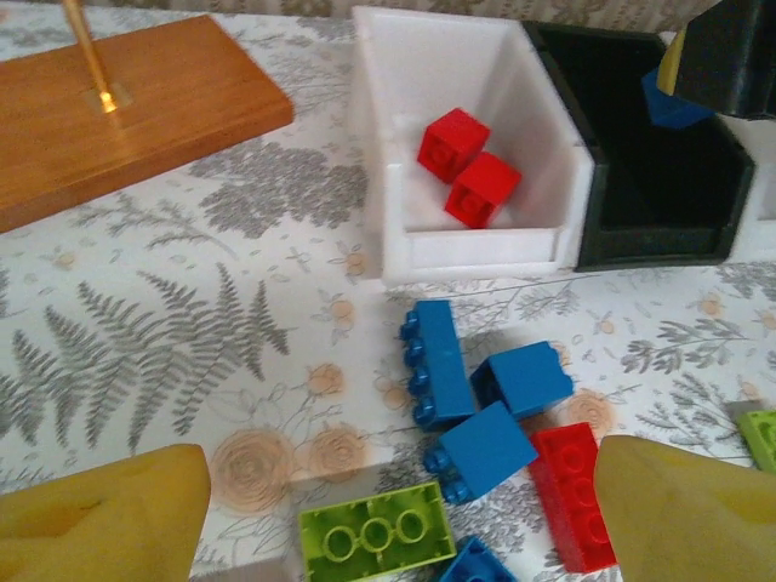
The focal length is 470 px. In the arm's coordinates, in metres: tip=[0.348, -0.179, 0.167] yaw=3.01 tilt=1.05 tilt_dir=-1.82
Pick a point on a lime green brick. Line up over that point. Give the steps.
Lime green brick: pixel (376, 534)
Spot straight below the gripper: (339, 539)
Error right in the image ≈ 0.016 m
Error up in the image ≈ 0.003 m
Image right, in the arm's axes = (cos(yaw), sin(yaw)) = (cos(3.01), sin(3.01)) = (-0.991, 0.131)
Image up, in the arm's axes = (-sin(yaw), cos(yaw)) = (-0.131, -0.991)
Move = error right × image right + error up × image up = 0.016 × (-0.991, 0.131) + 0.003 × (-0.131, -0.991) = (-0.016, -0.001) m
New position = tip + move = (0.348, -0.179) + (-0.016, -0.001) = (0.332, -0.180) m
Distance to move = √((-0.016)² + (-0.001)²) = 0.016 m
Lined up before moving (within 0.02 m)? 0.016 < 0.02, so yes
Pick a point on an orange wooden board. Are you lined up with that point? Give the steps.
Orange wooden board: pixel (121, 121)
Spot straight below the gripper: (339, 539)
Error right in the image ≈ -0.153 m
Error up in the image ≈ 0.235 m
Image right, in the arm's axes = (cos(yaw), sin(yaw)) = (cos(3.01), sin(3.01)) = (-0.991, 0.131)
Image up, in the arm's axes = (-sin(yaw), cos(yaw)) = (-0.131, -0.991)
Move = error right × image right + error up × image up = -0.153 × (-0.991, 0.131) + 0.235 × (-0.131, -0.991) = (0.121, -0.253) m
New position = tip + move = (0.348, -0.179) + (0.121, -0.253) = (0.469, -0.432) m
Distance to move = √(0.121² + (-0.253)²) = 0.280 m
Lined up (within 0.02 m)? 0.280 ≥ 0.02, so no
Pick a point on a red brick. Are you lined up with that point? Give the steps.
Red brick: pixel (570, 491)
Spot straight below the gripper: (339, 539)
Error right in the image ≈ 0.110 m
Error up in the image ≈ 0.022 m
Image right, in the arm's axes = (cos(yaw), sin(yaw)) = (cos(3.01), sin(3.01)) = (-0.991, 0.131)
Image up, in the arm's axes = (-sin(yaw), cos(yaw)) = (-0.131, -0.991)
Move = error right × image right + error up × image up = 0.110 × (-0.991, 0.131) + 0.022 × (-0.131, -0.991) = (-0.112, -0.007) m
New position = tip + move = (0.348, -0.179) + (-0.112, -0.007) = (0.236, -0.186) m
Distance to move = √((-0.112)² + (-0.007)²) = 0.112 m
Lined up (within 0.02 m)? 0.112 ≥ 0.02, so no
